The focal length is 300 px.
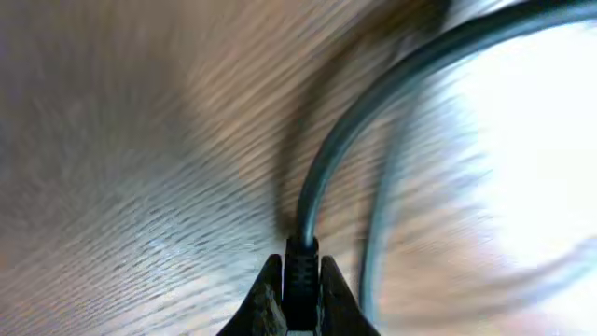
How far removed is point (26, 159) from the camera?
0.08 meters

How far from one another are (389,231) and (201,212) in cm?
6.0

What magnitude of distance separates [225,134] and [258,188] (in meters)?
0.02

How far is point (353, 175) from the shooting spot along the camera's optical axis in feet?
0.28

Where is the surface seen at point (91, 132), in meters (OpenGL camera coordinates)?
(-0.052, 0.009, -0.076)

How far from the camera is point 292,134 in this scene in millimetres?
77

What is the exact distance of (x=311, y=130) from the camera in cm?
7.7

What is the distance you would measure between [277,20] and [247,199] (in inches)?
1.95

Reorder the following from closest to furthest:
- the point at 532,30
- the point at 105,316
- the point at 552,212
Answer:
1. the point at 532,30
2. the point at 552,212
3. the point at 105,316

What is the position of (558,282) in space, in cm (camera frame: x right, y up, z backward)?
(10.2, -4.5, -11.7)

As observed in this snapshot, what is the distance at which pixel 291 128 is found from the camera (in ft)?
0.25

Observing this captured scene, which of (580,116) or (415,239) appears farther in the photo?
(415,239)

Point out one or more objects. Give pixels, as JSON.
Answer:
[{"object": "thin black cable", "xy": [348, 140]}]

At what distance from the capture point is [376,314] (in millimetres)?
127

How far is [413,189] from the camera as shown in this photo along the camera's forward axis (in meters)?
0.09

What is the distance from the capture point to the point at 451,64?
0.07 m

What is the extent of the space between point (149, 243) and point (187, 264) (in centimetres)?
1.5

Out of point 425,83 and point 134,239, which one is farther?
point 134,239
